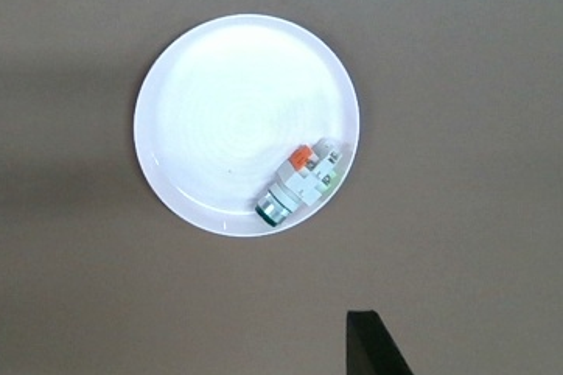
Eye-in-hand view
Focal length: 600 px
1. Report the depth value at the pale plate located at (221, 105). Use mm.
499 millimetres
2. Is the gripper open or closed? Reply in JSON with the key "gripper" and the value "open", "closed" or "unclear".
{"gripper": "unclear"}
3. How far is the pale plate located at (221, 105) displaced sideways from the gripper fingers? Use mm.
right: 25 millimetres
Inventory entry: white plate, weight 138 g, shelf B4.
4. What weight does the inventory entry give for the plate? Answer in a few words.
138 g
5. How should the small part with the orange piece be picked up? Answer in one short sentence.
Grip it gently by its solid body and avoid squeezing the orange piece.
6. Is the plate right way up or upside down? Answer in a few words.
Right way up
